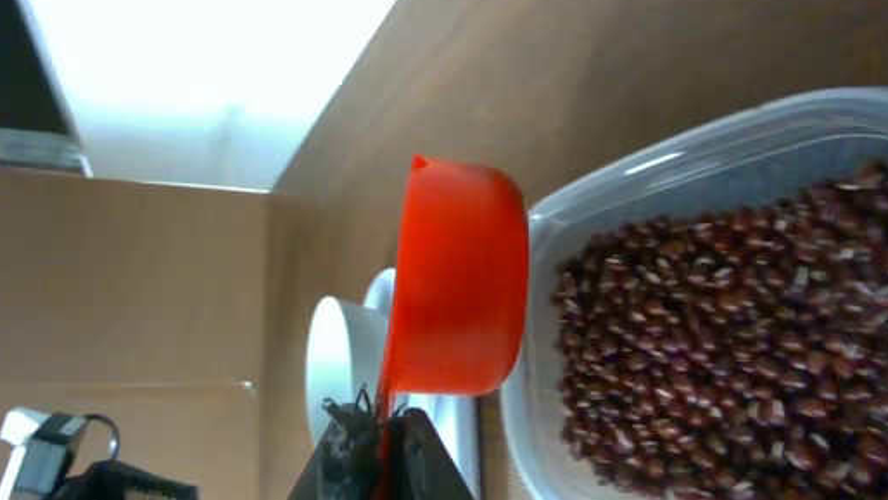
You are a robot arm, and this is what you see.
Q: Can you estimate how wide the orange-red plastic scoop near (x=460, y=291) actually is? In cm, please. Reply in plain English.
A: Close to 3.0 centimetres.
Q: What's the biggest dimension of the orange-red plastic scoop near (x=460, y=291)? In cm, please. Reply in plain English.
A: 5.4 centimetres, roughly.
